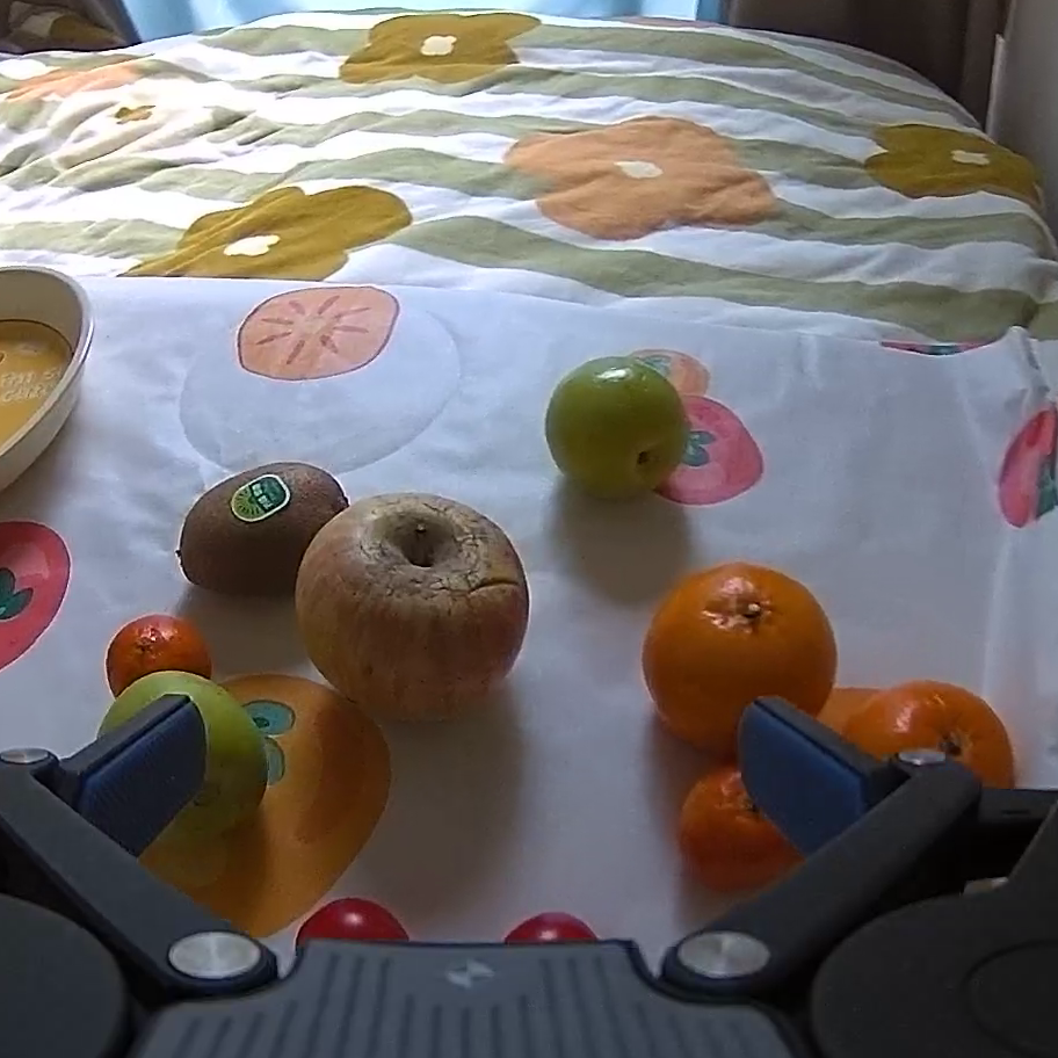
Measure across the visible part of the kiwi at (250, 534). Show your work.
Physical span: about 5.5 cm
Edge pixels: (214, 590), (297, 463)
Span in the image = sqrt((297 - 214)^2 + (590 - 463)^2) = 152 px
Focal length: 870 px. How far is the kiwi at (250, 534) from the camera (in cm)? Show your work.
Depth = focal length * physical span / span in the image = 870 * 5.5 / 152 = 31.5 cm
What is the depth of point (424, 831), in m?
0.26
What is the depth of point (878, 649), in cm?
28.3
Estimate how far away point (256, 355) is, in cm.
41.5
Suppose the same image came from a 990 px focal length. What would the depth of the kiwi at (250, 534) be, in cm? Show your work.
Depth = focal length * physical span / span in the image = 990 * 5.5 / 152 = 35.8 cm
